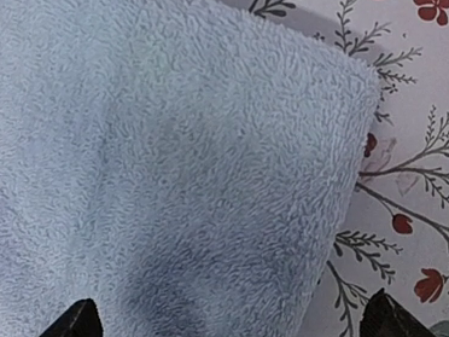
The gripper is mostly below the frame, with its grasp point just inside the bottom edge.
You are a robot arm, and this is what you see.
Going by the hand-eye camera, the hand must shift toward the blue towel seen at (68, 131) up.
Counting only the direction the gripper points, the blue towel seen at (68, 131) is ahead of the jaw tips by 43 mm.
The arm's lateral step to align the jaws with the blue towel seen at (68, 131) is 49 mm left.
